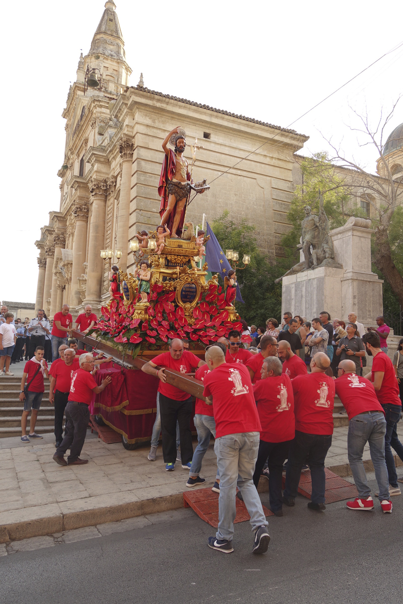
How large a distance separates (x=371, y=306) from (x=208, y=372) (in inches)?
374

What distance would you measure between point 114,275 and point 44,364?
251cm

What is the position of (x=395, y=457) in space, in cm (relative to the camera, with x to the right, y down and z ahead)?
(342, 275, 738)

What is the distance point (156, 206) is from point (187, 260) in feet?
49.5

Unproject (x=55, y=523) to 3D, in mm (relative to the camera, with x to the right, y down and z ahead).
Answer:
(-1634, 2486, 4680)

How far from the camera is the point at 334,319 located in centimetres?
1235

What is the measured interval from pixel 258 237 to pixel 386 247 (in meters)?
10.6

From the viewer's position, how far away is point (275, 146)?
90.9ft

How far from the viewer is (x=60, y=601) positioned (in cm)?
326

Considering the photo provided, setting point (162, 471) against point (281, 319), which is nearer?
point (162, 471)

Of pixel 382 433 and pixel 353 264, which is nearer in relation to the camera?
pixel 382 433

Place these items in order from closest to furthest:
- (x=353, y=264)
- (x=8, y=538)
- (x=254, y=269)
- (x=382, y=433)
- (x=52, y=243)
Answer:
(x=8, y=538)
(x=382, y=433)
(x=353, y=264)
(x=254, y=269)
(x=52, y=243)

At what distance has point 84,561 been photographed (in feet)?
12.9

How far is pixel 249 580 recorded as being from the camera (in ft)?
11.6

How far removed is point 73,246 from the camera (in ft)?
111

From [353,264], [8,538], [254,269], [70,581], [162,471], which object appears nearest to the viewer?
[70,581]

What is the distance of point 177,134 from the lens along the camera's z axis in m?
8.77

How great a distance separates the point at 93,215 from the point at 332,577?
89.4 feet

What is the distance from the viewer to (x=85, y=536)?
4562 mm

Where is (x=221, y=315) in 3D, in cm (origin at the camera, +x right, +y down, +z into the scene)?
(41, 28, 856)

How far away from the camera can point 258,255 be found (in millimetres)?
23500

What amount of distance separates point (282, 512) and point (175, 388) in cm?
231

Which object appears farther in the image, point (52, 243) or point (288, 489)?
point (52, 243)
